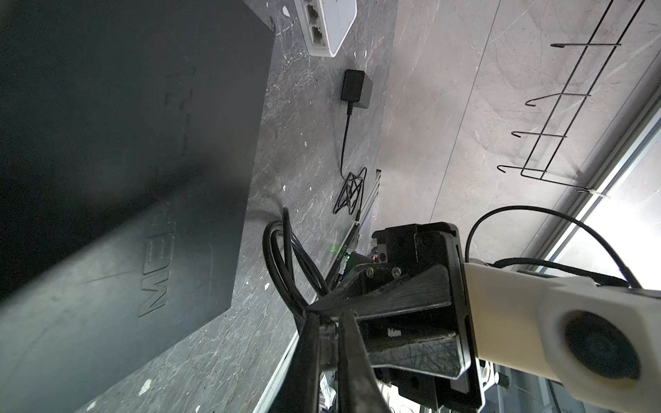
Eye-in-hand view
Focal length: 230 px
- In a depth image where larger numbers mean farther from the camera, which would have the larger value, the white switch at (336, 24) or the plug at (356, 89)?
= the plug
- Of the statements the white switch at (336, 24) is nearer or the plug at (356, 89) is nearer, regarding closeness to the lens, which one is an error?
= the plug is nearer
